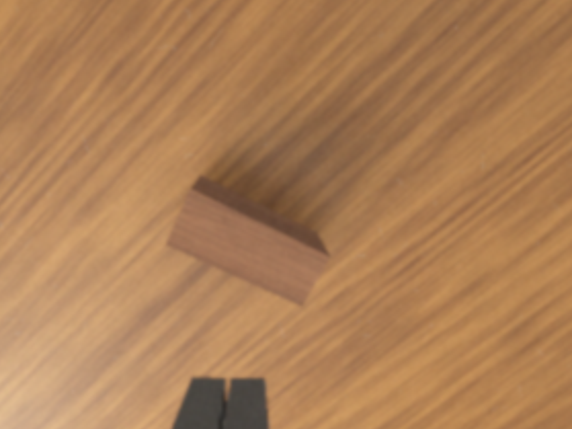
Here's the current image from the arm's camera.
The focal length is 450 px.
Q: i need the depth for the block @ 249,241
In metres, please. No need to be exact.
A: 0.25 m
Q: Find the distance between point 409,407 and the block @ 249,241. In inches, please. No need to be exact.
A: 8 in
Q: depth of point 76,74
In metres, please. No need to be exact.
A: 0.28 m
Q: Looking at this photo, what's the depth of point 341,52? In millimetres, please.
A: 286 mm
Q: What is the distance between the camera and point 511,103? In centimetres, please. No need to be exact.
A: 30 cm
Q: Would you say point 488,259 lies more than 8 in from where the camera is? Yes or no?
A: Yes
